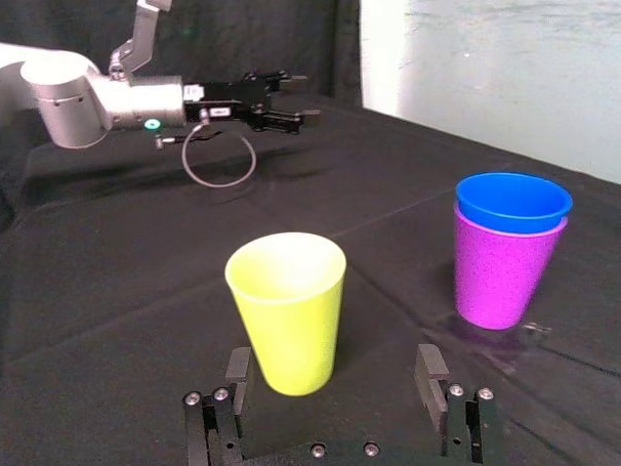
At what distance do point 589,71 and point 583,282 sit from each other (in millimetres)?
542

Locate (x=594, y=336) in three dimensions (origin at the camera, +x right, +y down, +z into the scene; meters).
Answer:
(0.186, 0.068, 0.262)

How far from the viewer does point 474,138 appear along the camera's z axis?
0.919 meters

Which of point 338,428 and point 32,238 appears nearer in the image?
point 338,428

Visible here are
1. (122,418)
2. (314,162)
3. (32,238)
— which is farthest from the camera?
(314,162)

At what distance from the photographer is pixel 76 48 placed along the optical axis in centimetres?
71.2

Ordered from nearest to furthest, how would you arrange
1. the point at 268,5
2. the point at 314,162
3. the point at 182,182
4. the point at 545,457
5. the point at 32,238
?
the point at 545,457 → the point at 32,238 → the point at 182,182 → the point at 314,162 → the point at 268,5

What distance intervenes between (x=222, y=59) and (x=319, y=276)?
29.12 inches

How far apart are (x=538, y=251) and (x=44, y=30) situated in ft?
2.675

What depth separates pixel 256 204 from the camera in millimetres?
462

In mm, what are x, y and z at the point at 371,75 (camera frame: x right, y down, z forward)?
(176, -456, 1167)

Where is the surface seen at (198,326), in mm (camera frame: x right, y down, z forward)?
(-82, 69, 296)

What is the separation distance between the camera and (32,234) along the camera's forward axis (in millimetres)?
433

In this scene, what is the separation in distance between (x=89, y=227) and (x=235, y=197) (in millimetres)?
162

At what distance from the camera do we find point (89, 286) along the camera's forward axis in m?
0.345

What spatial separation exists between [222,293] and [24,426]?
0.489ft

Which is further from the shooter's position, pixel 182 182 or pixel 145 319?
pixel 182 182

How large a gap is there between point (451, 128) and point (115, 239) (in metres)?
0.818

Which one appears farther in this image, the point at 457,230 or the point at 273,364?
the point at 457,230

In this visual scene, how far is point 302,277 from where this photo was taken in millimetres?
244

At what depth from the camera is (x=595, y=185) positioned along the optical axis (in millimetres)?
447

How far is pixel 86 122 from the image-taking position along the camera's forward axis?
1.376 ft

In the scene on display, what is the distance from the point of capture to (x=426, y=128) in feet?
2.187
